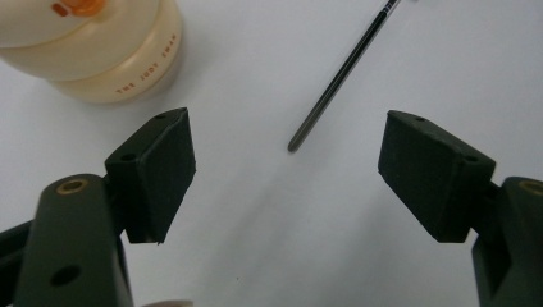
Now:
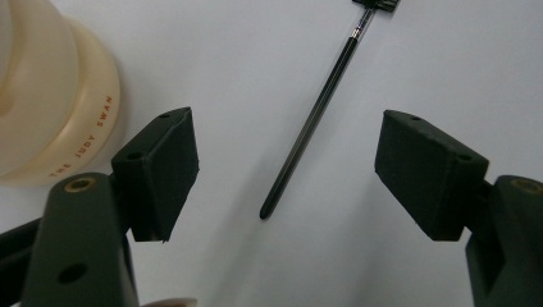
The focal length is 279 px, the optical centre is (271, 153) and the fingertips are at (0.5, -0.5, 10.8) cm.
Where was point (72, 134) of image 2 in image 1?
[138, 62]
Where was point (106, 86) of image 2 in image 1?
[173, 27]
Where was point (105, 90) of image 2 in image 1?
[172, 29]
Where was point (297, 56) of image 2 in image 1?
[333, 24]
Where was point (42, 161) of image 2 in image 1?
[111, 79]
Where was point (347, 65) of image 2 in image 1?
[371, 40]
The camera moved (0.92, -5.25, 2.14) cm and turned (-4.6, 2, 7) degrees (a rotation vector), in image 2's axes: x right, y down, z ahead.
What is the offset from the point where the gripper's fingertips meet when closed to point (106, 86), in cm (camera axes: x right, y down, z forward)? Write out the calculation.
Same point in image 1: (173, 27)
Lens distortion: small
Corrected for the turn = (173, 27) rotated by (4.6, -2, -7) degrees = (141, 11)
Shift in y = 11 − 86 = -75 px
Pixels from centre = 11 − 153 = -142 px
Depth = (focal length × move down − pixels from centre × move ahead) / shift = (279 × (-5.25) − (-142) × 2.14) / (-75) = (-1464.75 − (-303.88)) / (-75) = -1160.87 / (-75) = 15.5 cm
Right of the camera = (x − centre x) × depth / focal length = (106 − 271) × 15.5 / 279 = -9.2 cm
Down from the camera = (y − centre y) × depth / focal length = (86 − 153) × 15.5 / 279 = -3.7 cm
Offset = (right, down, depth) − fingertips = (-9.2, -3.7, 15.5) − (0.5, -0.5, 10.8) = (-9.7, -3.2, 4.7) cm
Would the fingertips close on that exact spot? no
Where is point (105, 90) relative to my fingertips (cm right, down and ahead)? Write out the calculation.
Same point in image 1: (172, 29)
Lens distortion: small
Corrected for the turn = (172, 29) rotated by (4.6, -2, -7) degrees = (140, 14)
Shift in y = 14 − 90 = -76 px
Pixels from centre = 14 − 153 = -139 px
Depth = (focal length × move down − pixels from centre × move ahead) / shift = (279 × (-5.25) − (-139) × 2.14) / (-76) = (-1464.75 − (-297.46)) / (-76) = -1167.29 / (-76) = 15.4 cm
Right of the camera = (x − centre x) × depth / focal length = (105 − 271) × 15.4 / 279 = -9.2 cm
Down from the camera = (y − centre y) × depth / focal length = (90 − 153) × 15.4 / 279 = -3.5 cm
Offset = (right, down, depth) − fingertips = (-9.2, -3.5, 15.4) − (0.5, -0.5, 10.8) = (-9.7, -3.0, 4.6) cm
Would the fingertips close on that exact spot? no
